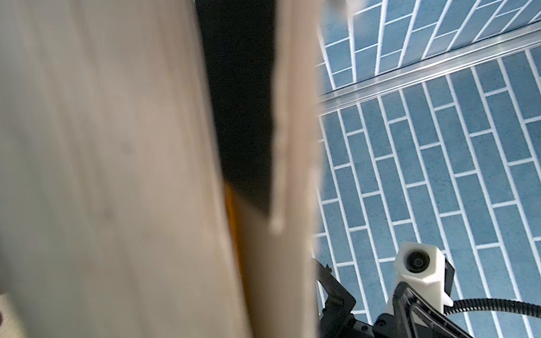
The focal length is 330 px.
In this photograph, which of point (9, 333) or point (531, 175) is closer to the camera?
point (9, 333)

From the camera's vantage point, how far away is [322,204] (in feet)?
2.456

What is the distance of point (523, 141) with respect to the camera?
0.666 meters

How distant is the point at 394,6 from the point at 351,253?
0.458 meters

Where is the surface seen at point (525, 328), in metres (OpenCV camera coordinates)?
(0.431, 0.255, 0.653)

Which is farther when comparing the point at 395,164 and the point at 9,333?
the point at 395,164

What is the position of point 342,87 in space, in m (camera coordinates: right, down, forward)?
(0.145, -0.161, 0.723)

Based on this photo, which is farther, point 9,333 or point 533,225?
point 533,225

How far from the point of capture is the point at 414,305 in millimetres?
229

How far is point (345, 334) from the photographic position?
11.47 inches

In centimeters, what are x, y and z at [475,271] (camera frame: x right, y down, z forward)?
(36.5, 17.4, 67.4)

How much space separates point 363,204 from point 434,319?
49.2 centimetres

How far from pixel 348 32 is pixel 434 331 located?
1.227 ft

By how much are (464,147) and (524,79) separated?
0.478 ft

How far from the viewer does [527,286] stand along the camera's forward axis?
25.78 inches

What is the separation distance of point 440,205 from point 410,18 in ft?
1.152

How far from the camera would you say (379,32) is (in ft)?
1.680

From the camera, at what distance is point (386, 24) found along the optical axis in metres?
0.495

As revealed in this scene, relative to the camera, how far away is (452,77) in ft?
2.288

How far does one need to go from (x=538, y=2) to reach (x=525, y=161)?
9.82 inches

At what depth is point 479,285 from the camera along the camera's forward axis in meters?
0.671
